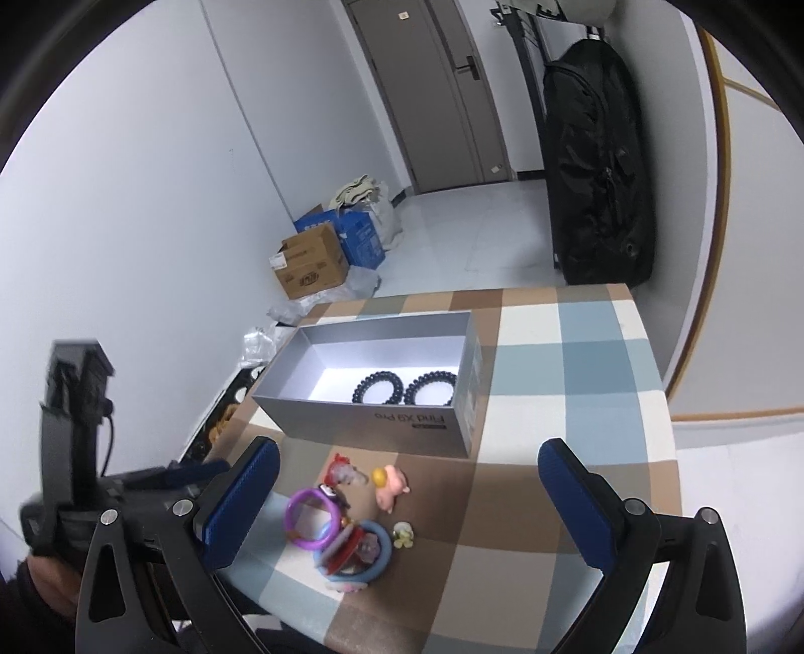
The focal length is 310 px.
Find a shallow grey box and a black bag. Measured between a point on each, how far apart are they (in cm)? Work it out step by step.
Shallow grey box: pixel (305, 389), depth: about 30.6 cm
Black bag: pixel (598, 180), depth: about 32.2 cm
Gap in the image plane: about 45.7 cm
Depth gap = 32.2 - 30.6 = 1.6 cm
Total distance = sqrt(gap in the image plane^2 + depth gap^2) = sqrt(45.7^2 + 1.6^2) = 45.7 cm
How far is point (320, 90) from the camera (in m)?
1.309
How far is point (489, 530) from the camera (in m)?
0.165
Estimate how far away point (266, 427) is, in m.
0.295
